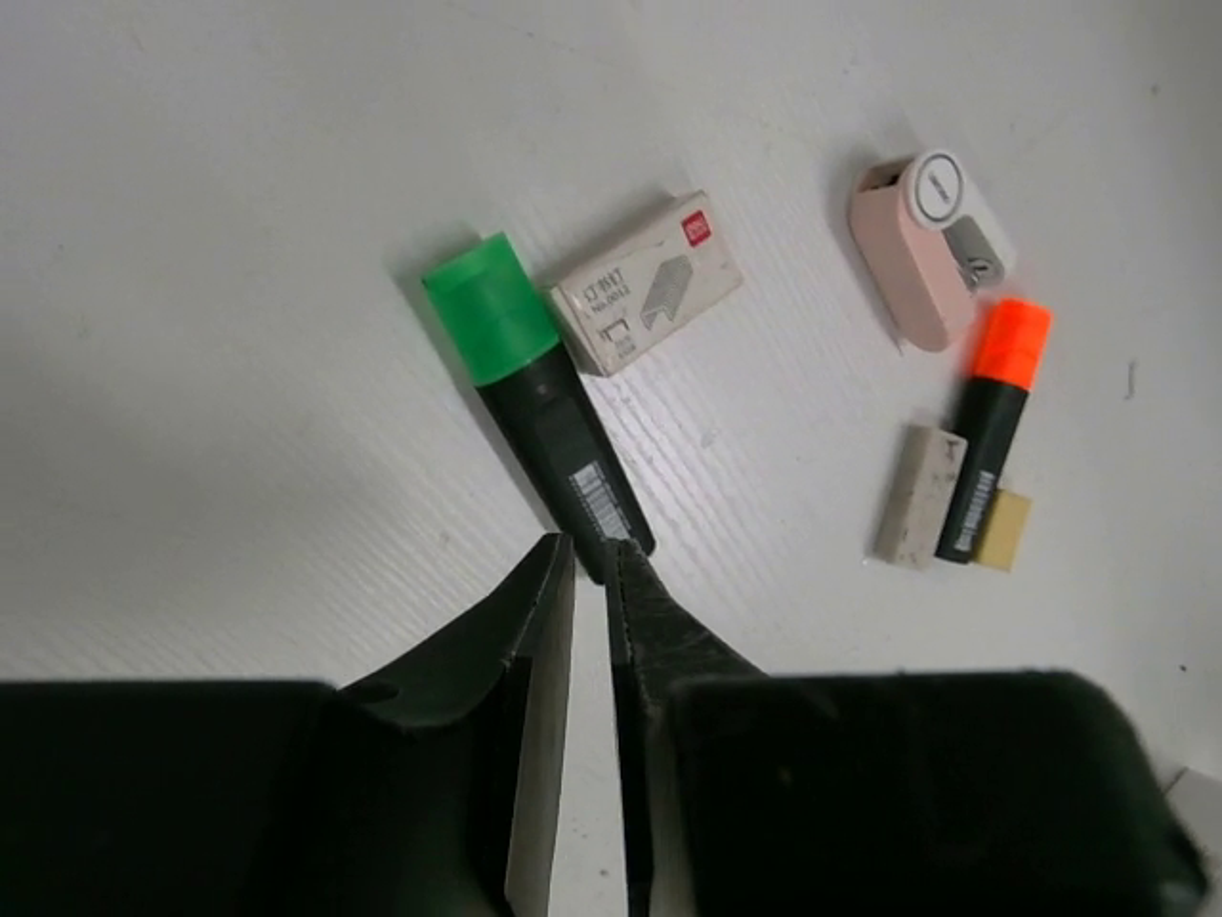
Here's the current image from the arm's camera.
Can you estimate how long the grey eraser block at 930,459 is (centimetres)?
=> Roughly 5.2 cm.
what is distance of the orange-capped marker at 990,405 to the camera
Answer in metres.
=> Maybe 0.288 m.
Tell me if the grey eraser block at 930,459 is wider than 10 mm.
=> yes
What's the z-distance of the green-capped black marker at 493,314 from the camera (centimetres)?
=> About 18.9 cm from the camera.
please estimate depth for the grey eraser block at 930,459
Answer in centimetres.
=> It's 28.0 cm away.
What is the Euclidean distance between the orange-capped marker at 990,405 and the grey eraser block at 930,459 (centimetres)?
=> My estimate is 3.5 cm.
